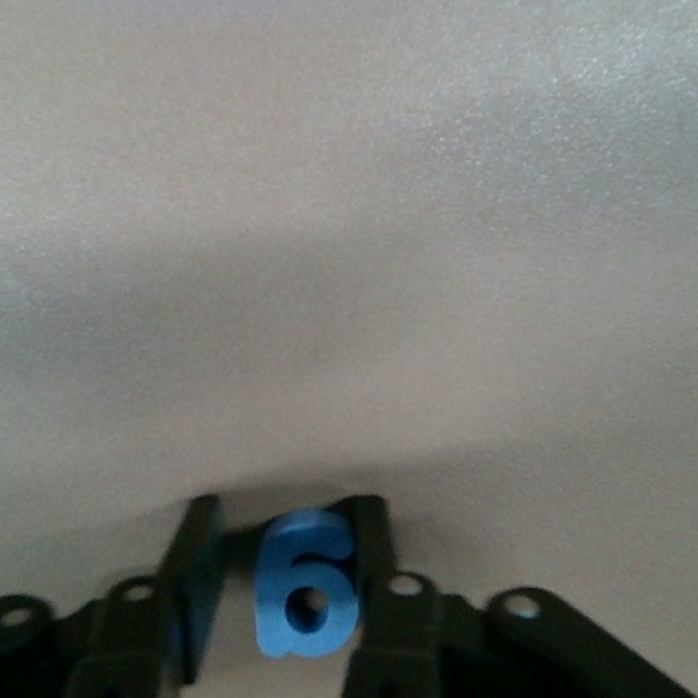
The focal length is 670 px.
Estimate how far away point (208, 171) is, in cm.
14.7
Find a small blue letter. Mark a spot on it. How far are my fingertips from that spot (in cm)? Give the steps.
Where the fingertips would meet: at (288, 530), depth ≈ 16.4 cm
Small blue letter: at (305, 580), depth ≈ 15.2 cm
Ahead = object depth - fingertip depth = 15.2 - 16.4 = -1.2 cm
Right of the fingertips ≈ 0.5 cm
Down from the fingertips ≈ 0.7 cm
Straight-line distance = √(ahead² + right² + down²) = √((-1.2)² + 0.5² + 0.7²) = 1.5 cm
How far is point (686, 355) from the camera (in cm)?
15.2
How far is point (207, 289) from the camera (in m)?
0.151
